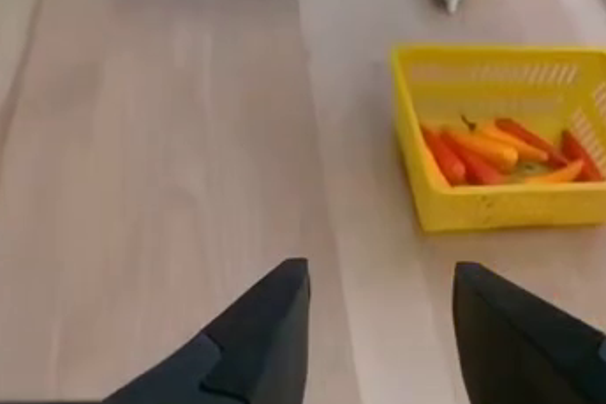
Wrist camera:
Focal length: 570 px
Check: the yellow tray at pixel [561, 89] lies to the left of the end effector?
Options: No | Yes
No
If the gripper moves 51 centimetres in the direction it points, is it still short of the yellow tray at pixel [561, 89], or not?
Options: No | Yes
No
